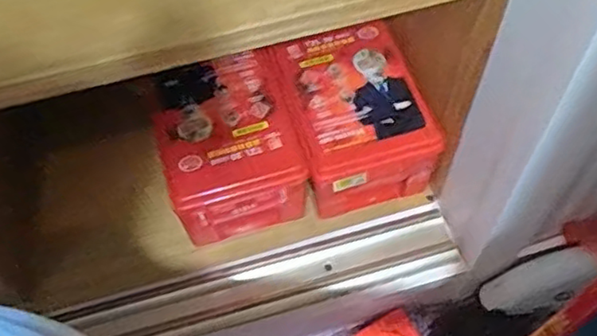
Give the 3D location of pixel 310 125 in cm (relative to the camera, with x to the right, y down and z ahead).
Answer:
(1.1, -4.2, 62.2)

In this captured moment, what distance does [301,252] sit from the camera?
666mm

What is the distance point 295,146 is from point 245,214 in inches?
3.78

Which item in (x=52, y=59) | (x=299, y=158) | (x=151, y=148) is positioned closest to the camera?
(x=52, y=59)

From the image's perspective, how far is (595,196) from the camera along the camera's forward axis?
608 mm

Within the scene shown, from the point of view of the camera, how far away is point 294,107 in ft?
2.084

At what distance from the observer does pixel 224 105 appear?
2.102ft

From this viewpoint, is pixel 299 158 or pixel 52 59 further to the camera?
pixel 299 158

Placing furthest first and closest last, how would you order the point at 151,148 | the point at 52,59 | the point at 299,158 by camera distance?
the point at 151,148 → the point at 299,158 → the point at 52,59

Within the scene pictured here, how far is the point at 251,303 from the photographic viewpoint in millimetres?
636

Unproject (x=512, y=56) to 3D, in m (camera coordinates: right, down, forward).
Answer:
(0.155, -0.080, 0.459)

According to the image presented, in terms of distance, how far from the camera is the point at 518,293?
64.3 cm

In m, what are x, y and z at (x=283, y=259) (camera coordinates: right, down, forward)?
(-0.015, 0.095, 0.662)

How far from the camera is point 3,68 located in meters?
0.402

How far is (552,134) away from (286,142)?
0.249 m

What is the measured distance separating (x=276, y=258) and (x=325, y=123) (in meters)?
0.152

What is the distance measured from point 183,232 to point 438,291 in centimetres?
28.2

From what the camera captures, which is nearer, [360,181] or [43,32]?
[43,32]

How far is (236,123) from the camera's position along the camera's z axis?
0.633m

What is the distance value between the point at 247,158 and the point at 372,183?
0.457 ft

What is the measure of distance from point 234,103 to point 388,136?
158 millimetres

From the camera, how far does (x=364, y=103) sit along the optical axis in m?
0.636
